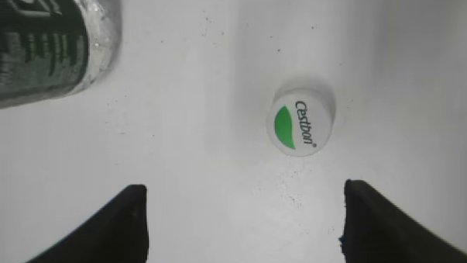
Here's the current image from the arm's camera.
**How distant is the white cap at [300, 120] from the gripper fingertips? (Unit: m)**
0.064 meters

**gripper cam: up or down to line up with the bottle at [59, 36]?**
up

**right shift needed to reach the bottle at [59, 36]?**
no

